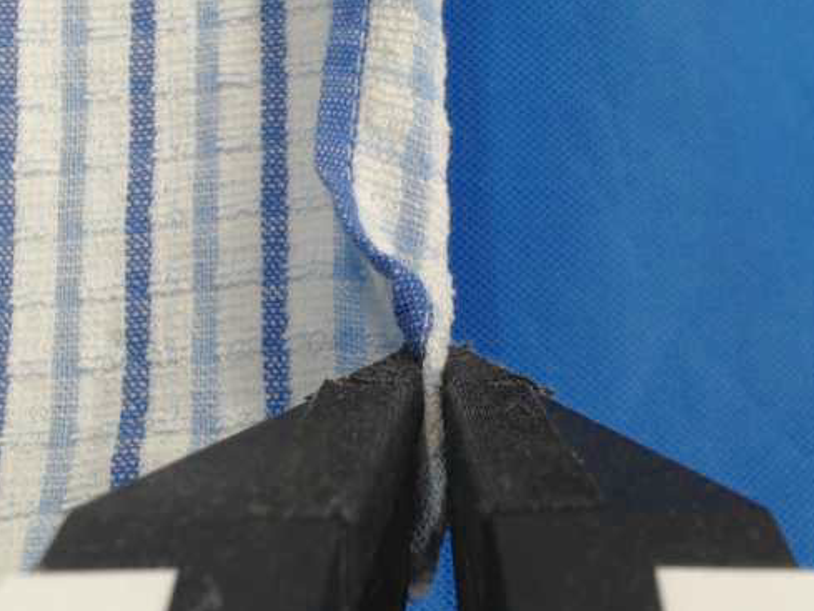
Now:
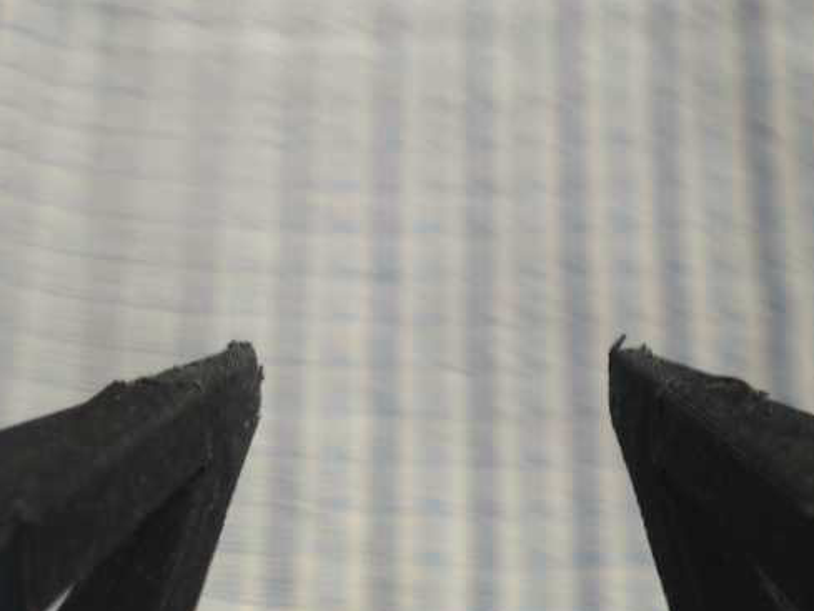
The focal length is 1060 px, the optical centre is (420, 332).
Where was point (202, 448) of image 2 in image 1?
on the gripper
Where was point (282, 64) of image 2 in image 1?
out of view
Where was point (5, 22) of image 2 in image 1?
out of view
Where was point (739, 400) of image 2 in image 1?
on the gripper
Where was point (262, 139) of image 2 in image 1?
out of view
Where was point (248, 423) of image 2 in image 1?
on the gripper
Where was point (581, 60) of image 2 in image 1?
out of view
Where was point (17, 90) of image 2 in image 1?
out of view
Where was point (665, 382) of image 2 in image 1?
on the gripper
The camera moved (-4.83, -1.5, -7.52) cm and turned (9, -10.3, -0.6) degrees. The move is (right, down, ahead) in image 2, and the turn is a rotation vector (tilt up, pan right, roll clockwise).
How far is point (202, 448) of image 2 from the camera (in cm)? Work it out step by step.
Same point in image 1: it moves with the camera, so can't triangulate
Depth ≈ 13.9 cm
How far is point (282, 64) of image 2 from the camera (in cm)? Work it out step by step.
Same point in image 1: out of view, so can't triangulate
Depth ≈ 32.9 cm
